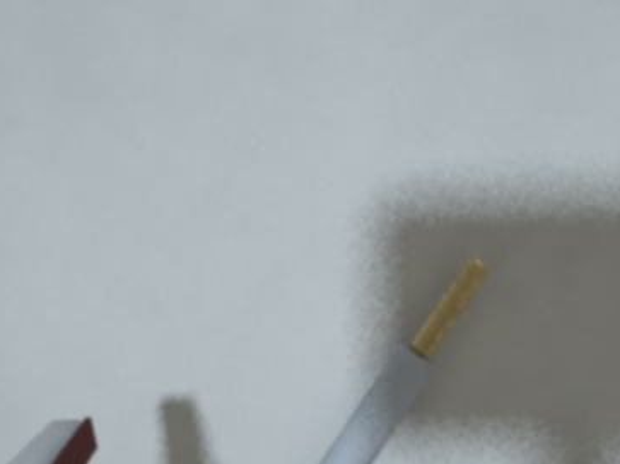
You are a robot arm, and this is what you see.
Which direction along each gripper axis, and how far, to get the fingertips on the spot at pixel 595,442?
right 0.033 m, down 0.013 m, forward 0.016 m
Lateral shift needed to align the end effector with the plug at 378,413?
left 0.003 m
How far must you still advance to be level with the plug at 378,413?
0.015 m
